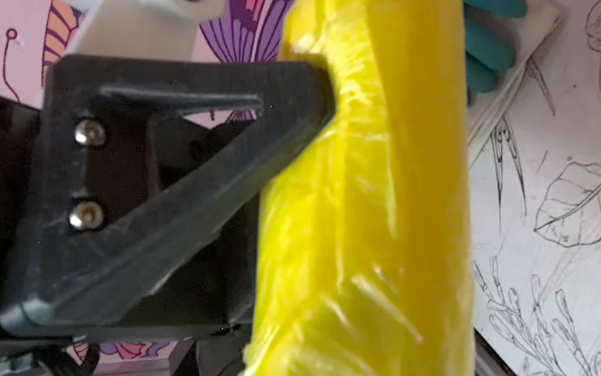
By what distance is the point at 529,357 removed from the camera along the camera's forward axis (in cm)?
26.6

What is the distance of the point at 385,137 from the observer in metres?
0.112

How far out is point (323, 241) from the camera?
0.114m

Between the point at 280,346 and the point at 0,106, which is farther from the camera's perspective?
the point at 0,106

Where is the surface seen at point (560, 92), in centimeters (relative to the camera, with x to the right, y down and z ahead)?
(14.1, -4.8, 25.6)

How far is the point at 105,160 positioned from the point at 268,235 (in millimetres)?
48

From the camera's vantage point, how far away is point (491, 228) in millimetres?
299

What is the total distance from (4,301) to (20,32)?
0.422 metres

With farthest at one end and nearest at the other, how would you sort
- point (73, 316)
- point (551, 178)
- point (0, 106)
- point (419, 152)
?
point (551, 178)
point (0, 106)
point (73, 316)
point (419, 152)

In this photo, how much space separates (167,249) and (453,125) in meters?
0.071

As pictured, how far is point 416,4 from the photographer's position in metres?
0.116

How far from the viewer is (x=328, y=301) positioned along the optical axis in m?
0.110

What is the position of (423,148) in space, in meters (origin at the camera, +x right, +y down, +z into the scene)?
(0.027, -0.008, 0.111)

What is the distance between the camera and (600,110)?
9.13 inches

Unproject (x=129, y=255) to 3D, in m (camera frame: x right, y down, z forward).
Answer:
(-0.036, 0.013, 0.127)

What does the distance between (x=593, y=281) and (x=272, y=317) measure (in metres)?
0.186

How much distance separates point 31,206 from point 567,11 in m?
0.253

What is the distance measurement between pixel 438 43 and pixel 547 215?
0.593 ft

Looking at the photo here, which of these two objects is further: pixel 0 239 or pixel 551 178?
pixel 551 178

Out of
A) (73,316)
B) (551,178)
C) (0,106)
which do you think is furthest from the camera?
(551,178)

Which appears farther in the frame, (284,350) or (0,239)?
(0,239)

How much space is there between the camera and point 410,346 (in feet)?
0.345

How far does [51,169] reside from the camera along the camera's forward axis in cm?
14.2
